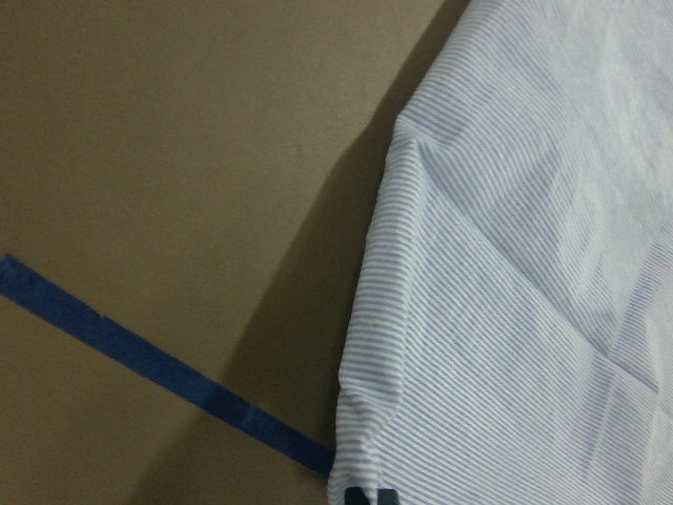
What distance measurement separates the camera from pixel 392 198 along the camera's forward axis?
0.640ft

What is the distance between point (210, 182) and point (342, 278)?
0.064 metres

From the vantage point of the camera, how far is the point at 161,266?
0.517ft

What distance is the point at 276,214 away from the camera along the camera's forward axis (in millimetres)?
178

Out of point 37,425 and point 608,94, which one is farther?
point 608,94

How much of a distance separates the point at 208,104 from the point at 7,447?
118mm

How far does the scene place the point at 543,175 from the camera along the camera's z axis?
0.235 metres

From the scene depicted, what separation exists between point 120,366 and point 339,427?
7.6cm

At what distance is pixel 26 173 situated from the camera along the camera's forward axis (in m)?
0.136

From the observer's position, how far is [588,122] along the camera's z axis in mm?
256

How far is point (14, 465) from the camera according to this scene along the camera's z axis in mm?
137

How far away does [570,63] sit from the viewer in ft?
0.804

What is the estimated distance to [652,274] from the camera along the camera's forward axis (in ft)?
1.004

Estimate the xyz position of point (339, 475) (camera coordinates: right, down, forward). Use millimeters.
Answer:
(1, 74, 164)

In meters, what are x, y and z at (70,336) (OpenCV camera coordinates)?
(-0.079, 0.024, 0.145)

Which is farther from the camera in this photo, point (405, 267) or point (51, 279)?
point (405, 267)

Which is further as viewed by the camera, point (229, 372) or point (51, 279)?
point (229, 372)

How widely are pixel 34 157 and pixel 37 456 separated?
0.281 feet

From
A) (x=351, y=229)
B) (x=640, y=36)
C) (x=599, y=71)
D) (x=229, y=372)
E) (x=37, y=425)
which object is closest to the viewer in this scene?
(x=37, y=425)

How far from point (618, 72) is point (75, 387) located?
0.982ft

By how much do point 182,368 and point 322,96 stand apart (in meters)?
0.110

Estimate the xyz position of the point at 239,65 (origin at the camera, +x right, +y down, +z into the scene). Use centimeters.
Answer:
(-3.3, -6.5, 16.7)

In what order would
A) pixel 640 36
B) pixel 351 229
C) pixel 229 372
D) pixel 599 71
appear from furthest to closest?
pixel 640 36
pixel 599 71
pixel 351 229
pixel 229 372
